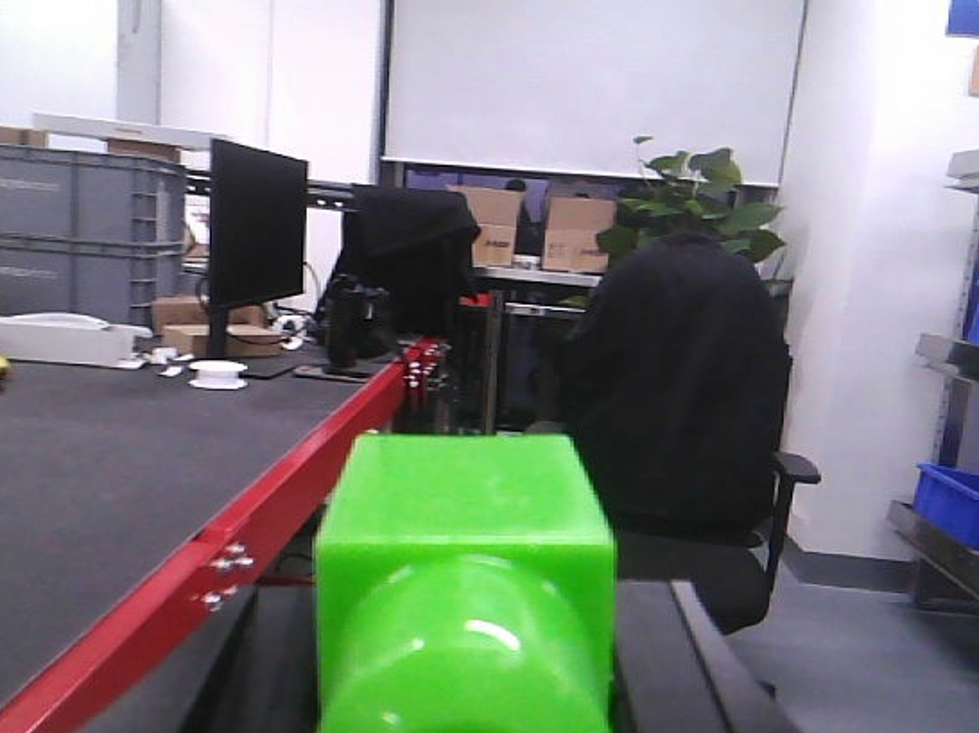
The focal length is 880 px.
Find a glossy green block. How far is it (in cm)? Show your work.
Position in the image: (465, 551)
Edges: (320, 647), (612, 647)
Size in pixels = 612 − 320 = 292 px
True size ≈ 2.9 cm
Depth = focal length × true size / size in pixels = 880 × 2.9 / 292 = 8.7 cm
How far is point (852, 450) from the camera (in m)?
2.78
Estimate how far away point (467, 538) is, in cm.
8.7
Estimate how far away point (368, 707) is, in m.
0.08
